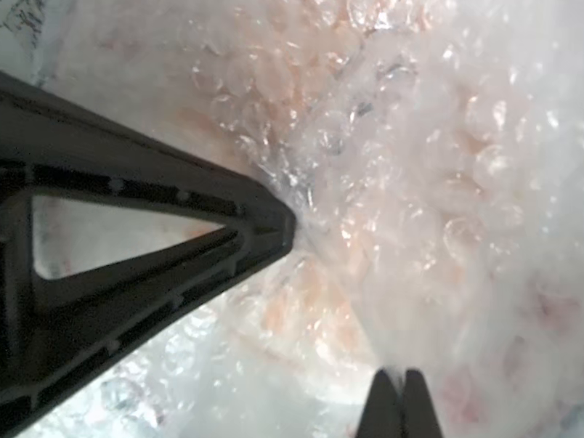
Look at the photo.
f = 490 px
direct distance the dinner plate at (325, 41)–the surface at (380, 254)	5.8 centimeters.
direct distance the surface at (581, 412)–the surface at (354, 114)	9.5 centimeters.
direct distance the surface at (311, 189)–the surface at (266, 75)	3.4 centimeters.
